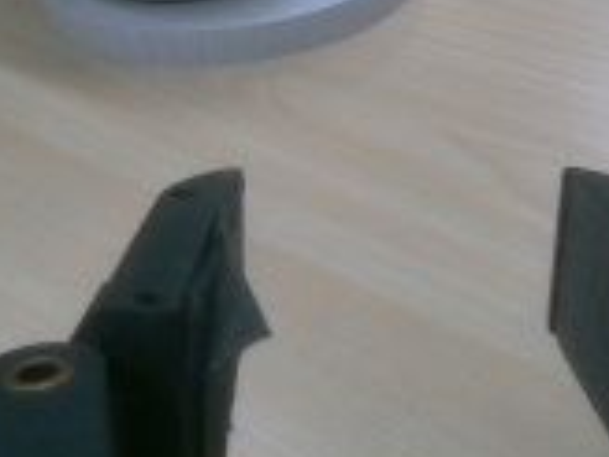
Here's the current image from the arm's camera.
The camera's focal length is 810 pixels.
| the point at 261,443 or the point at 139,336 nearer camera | point at 139,336 |
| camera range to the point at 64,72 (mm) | 302 |
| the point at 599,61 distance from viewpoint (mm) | 282 |
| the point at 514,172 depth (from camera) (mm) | 241 |
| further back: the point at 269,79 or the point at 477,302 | point at 269,79 |
